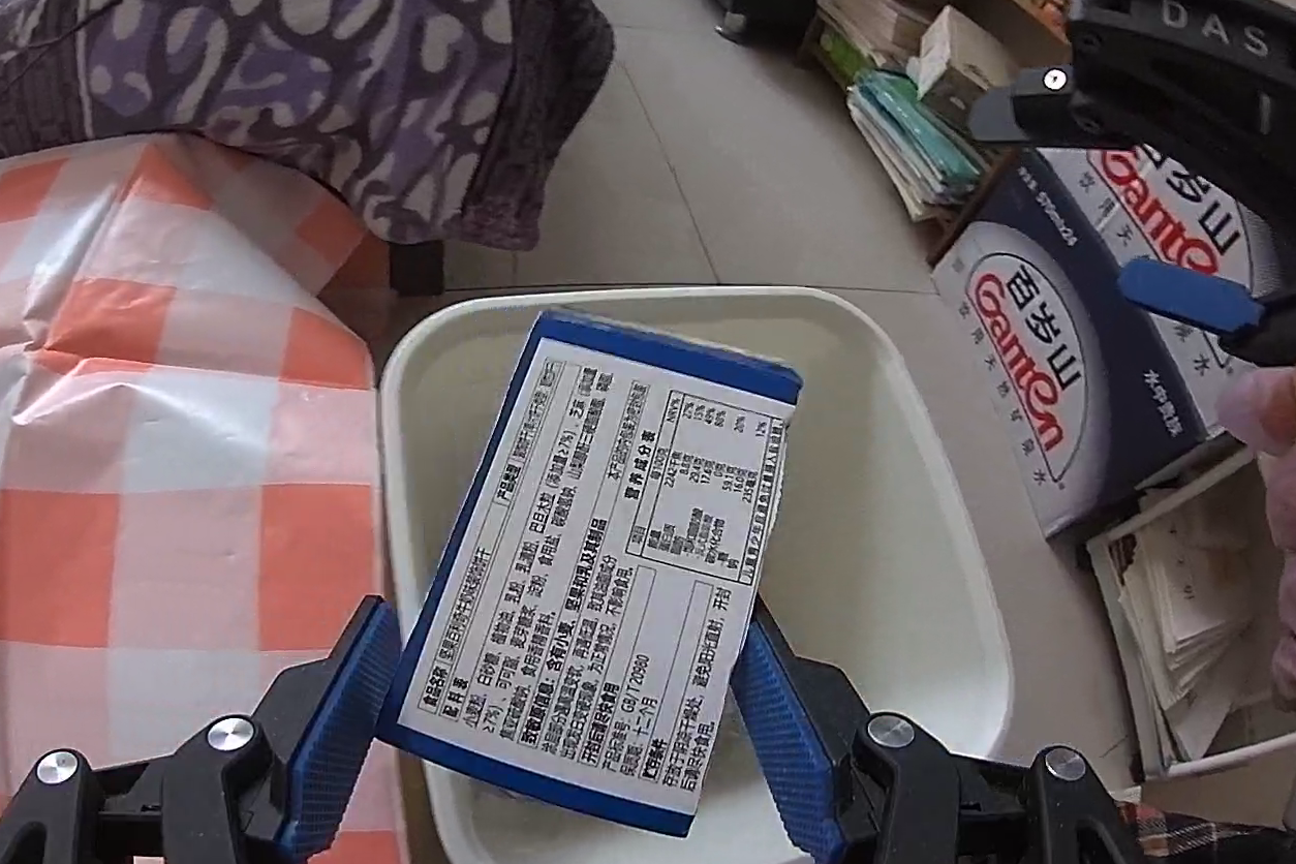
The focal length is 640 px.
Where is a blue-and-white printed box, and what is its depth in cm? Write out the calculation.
Location: (615, 573)
Endpoints: (458, 518), (754, 611)
Size in the image = √((754 − 458)² + (611 − 518)²) = 310 px
Real size ≈ 5.6 cm
Depth = focal length × real size / size in the image = 640 × 5.6 / 310 = 11.6 cm
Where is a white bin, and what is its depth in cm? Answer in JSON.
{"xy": [934, 489], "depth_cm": 24.4}
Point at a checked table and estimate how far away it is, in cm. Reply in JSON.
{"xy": [56, 542], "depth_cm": 17.7}
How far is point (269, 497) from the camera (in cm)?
20.2
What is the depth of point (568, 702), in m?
0.102
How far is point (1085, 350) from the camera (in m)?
0.481
